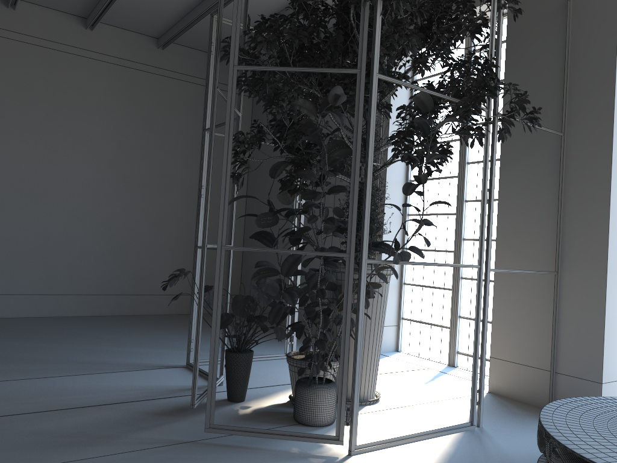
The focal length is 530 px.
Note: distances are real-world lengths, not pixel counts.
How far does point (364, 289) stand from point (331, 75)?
1632 millimetres

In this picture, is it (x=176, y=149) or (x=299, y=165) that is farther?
(x=176, y=149)

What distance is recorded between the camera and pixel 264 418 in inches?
145

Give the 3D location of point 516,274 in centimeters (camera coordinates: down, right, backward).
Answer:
(37, 181, -467)

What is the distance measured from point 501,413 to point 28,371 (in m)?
3.90

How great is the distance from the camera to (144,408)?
374cm

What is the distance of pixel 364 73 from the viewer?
125 inches

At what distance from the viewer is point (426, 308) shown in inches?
245

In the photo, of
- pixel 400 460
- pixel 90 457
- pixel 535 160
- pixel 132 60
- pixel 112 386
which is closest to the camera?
pixel 90 457

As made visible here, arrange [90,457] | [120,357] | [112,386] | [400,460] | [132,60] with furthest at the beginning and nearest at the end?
[132,60], [120,357], [112,386], [400,460], [90,457]

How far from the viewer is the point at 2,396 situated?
3.81m

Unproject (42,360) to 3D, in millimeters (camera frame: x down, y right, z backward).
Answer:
(1195, -2471, -4964)

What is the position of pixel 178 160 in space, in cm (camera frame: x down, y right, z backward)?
(-114, -209, -859)

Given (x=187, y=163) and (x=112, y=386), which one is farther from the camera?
(x=187, y=163)

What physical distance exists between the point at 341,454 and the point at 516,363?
2.20 metres

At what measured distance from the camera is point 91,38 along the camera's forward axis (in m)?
7.82

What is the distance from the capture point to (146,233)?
327 inches

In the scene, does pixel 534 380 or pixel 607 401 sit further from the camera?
pixel 534 380

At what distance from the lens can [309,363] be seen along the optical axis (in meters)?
3.78

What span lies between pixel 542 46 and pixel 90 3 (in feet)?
19.2

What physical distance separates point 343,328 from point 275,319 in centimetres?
44

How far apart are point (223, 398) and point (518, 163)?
3193 millimetres

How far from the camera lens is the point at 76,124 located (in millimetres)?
7710
